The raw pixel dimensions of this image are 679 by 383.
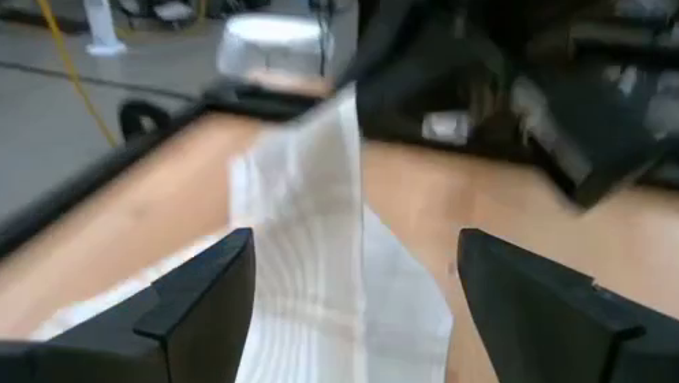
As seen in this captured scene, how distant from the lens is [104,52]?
3.62m

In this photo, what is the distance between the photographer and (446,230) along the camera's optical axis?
40.3cm

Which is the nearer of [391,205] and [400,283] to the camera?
[400,283]

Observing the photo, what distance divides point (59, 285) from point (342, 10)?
85.7 centimetres

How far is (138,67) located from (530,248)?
3.61 m

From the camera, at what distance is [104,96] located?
287.9cm

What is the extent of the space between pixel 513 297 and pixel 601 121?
94mm

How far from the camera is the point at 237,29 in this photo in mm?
1989

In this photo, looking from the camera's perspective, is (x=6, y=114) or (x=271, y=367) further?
(x=6, y=114)

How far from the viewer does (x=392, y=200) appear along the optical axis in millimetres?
439

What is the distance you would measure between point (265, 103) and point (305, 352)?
393 mm

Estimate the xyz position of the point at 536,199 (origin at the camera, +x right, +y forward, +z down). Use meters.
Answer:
(0.196, 0.452, 0.007)

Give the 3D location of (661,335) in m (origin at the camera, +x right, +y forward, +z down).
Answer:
(0.042, 0.060, 0.019)

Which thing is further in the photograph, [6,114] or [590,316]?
[6,114]

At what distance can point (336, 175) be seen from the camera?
203mm

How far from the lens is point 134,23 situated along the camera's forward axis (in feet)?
14.43

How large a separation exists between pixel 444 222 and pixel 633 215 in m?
0.19

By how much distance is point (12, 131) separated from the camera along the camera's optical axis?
2.39 m

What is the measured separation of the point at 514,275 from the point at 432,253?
29.6 centimetres

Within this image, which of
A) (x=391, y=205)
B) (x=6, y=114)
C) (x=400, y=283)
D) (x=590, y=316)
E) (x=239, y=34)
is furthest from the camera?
(x=6, y=114)

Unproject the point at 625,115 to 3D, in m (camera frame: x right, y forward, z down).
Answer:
(0.093, 0.147, -0.025)

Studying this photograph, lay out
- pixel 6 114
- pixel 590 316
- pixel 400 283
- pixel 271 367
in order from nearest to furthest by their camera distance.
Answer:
1. pixel 590 316
2. pixel 271 367
3. pixel 400 283
4. pixel 6 114

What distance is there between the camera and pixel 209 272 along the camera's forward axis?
3.17 inches
